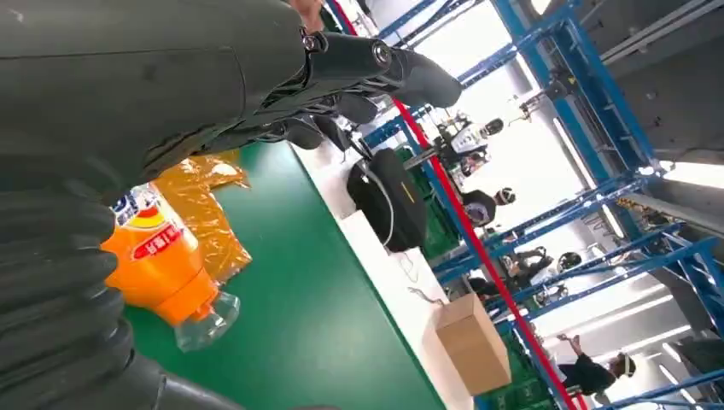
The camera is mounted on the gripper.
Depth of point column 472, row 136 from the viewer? 287.6 centimeters
